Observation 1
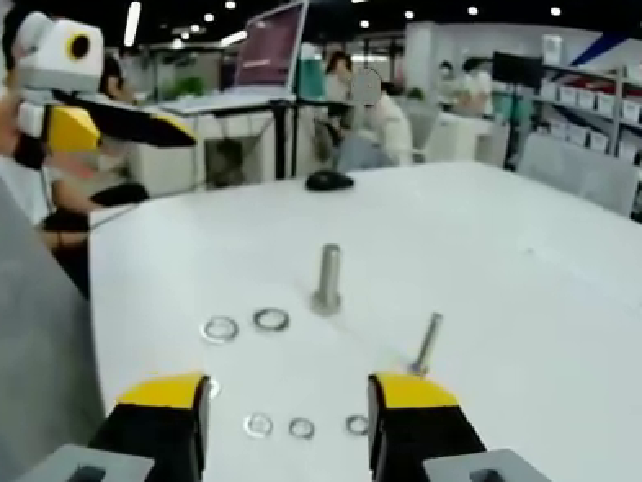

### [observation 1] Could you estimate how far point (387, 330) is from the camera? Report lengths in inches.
About 12.4in

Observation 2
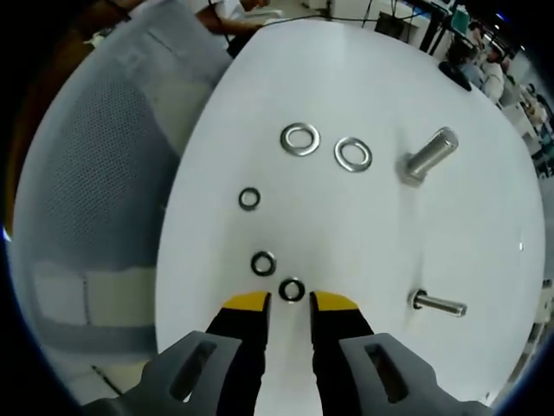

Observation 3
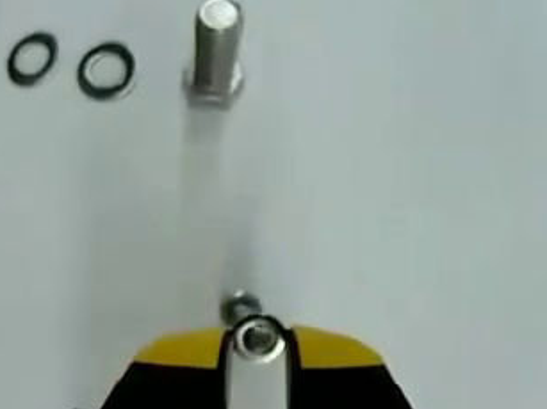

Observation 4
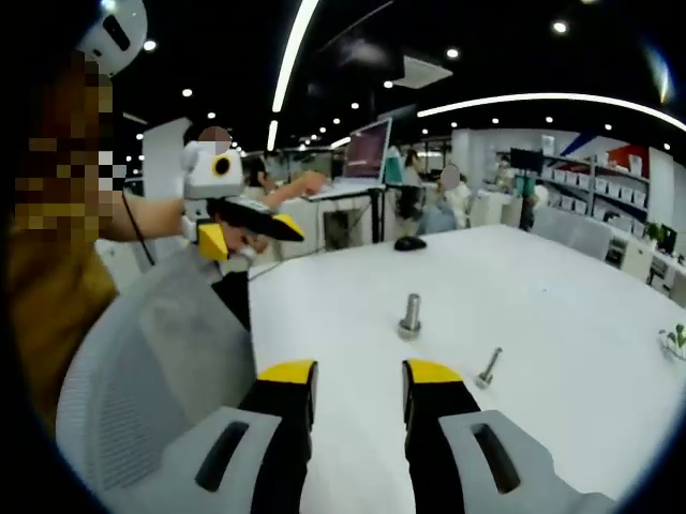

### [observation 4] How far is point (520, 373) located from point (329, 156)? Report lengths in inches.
About 193.7in

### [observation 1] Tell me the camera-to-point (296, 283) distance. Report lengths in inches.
About 14.9in

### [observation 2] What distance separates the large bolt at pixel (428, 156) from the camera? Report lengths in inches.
About 4.1in

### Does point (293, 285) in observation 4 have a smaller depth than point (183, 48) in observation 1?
Yes

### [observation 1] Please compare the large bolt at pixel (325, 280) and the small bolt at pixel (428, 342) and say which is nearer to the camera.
The small bolt

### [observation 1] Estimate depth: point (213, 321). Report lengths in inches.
About 12.1in

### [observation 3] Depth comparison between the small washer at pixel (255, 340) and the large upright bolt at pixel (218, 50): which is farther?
The large upright bolt

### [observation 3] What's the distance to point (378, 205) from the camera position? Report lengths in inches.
About 7.9in

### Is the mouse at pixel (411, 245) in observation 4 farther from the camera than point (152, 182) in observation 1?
No

